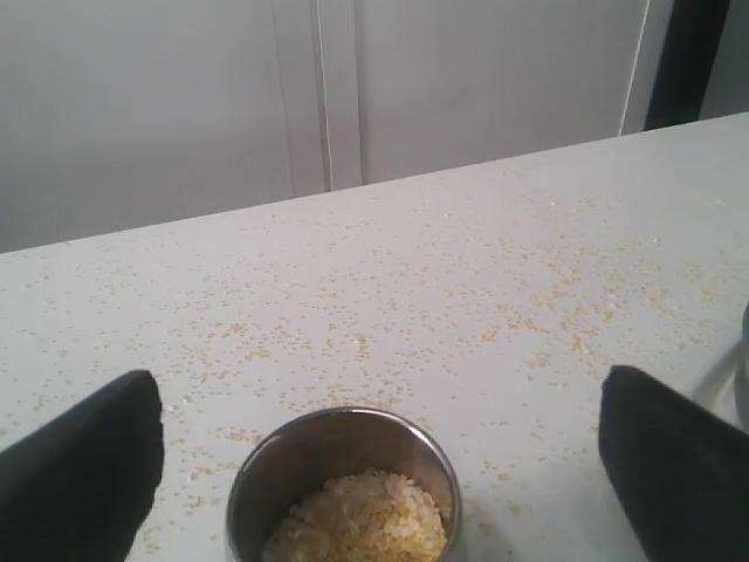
* **the small steel cup at 323,445 left/right from fingers (inches):** left: 0.7
* **the small steel cup at 323,445 offset from the gripper tips along pointing direction (inches):** 2.4
* **wrist cam up-down from the gripper's centerline to the small steel cup at 323,445 (inches):** down: 2.3
